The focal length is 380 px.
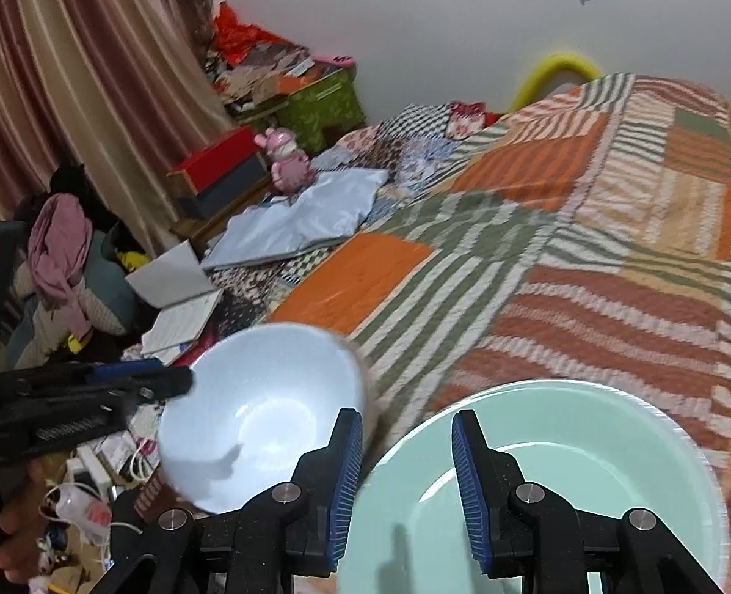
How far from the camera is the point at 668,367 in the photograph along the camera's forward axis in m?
0.187

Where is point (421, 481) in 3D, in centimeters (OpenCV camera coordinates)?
(2.9, 9.9, 18.4)

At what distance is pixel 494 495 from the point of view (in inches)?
2.83

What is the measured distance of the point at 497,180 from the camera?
1.456ft

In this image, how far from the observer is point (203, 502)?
183 millimetres

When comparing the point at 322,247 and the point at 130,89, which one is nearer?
the point at 322,247

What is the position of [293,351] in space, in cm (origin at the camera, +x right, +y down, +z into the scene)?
(-5.1, 3.7, 26.2)

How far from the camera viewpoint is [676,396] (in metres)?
0.168

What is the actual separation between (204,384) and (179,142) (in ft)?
5.323

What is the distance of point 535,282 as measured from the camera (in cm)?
29.5

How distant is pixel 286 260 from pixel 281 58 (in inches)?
58.68

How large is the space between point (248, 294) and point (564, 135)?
653mm

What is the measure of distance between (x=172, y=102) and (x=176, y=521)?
6.117ft

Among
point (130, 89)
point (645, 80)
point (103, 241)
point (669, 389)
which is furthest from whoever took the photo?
point (130, 89)

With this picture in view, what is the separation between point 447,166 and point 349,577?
2.078ft

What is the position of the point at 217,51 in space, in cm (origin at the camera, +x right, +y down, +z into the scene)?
(-81.5, -131.7, 159.6)

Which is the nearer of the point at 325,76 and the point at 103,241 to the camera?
the point at 103,241

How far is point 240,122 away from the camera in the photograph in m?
1.547

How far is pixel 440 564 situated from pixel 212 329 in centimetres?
68.0

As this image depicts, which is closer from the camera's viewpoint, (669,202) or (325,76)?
(669,202)

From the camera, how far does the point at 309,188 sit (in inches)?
38.56

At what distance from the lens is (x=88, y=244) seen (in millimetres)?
976

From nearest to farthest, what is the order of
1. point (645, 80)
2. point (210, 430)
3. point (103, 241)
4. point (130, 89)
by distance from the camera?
point (210, 430), point (645, 80), point (103, 241), point (130, 89)
